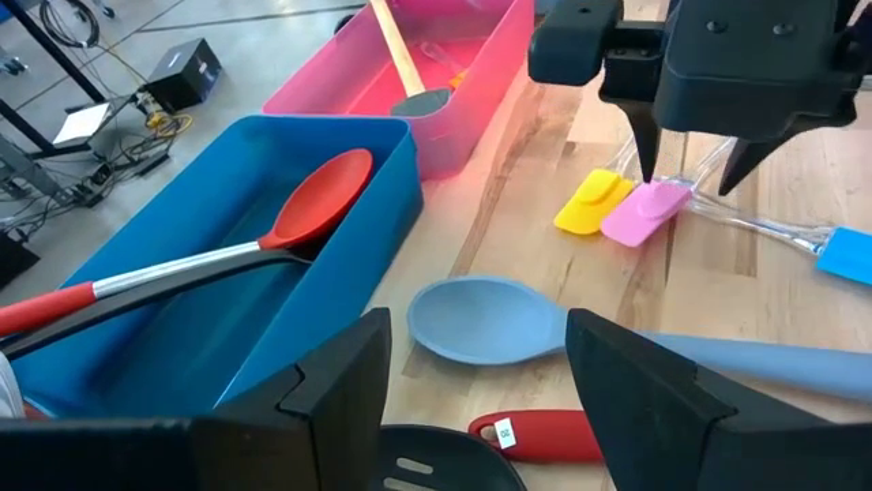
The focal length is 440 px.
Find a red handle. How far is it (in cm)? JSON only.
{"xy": [555, 438], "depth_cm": 20.1}
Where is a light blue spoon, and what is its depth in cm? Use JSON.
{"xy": [485, 321], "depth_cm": 25.3}
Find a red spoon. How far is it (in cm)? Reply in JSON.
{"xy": [322, 198], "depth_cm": 34.0}
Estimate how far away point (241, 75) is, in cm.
288.2
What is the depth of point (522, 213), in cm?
31.7
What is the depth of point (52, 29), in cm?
241.9
